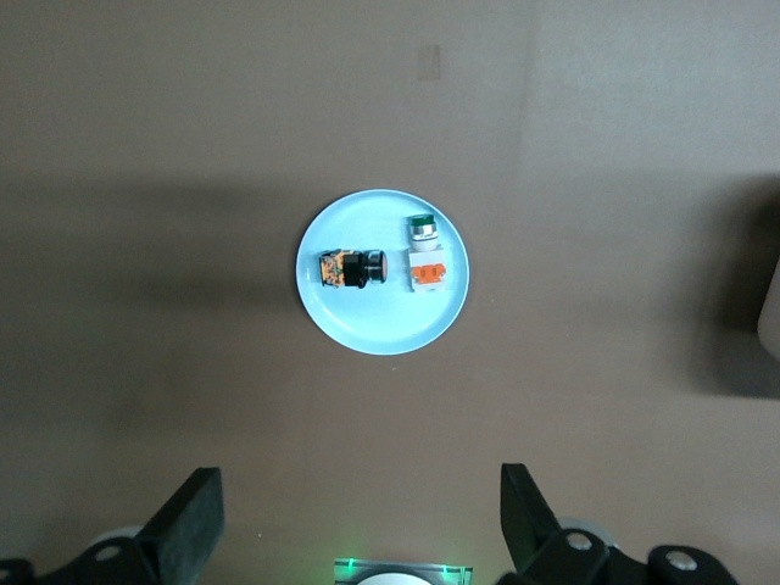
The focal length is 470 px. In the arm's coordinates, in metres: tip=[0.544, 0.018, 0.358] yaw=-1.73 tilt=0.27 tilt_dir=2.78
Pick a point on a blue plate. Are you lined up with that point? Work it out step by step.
Blue plate: at (380, 319)
Spot straight below the gripper: (401, 237)
Error right in the picture ≈ -0.025 m
Error up in the picture ≈ -0.093 m
Picture right, in the arm's axes = (cos(yaw), sin(yaw)) = (cos(-1.73), sin(-1.73)) = (-0.159, -0.987)
Picture up, in the arm's axes = (-sin(yaw), cos(yaw)) = (0.987, -0.159)
Move = error right × picture right + error up × picture up = -0.025 × (-0.159, -0.987) + (-0.093) × (0.987, -0.159) = (-0.088, 0.039) m
New position = tip + move = (0.544, 0.018) + (-0.088, 0.039) = (0.456, 0.057) m
Distance to move = √((-0.088)² + 0.039²) = 0.096 m
Lined up (within 0.02 m)? 0.096 ≥ 0.02, so no
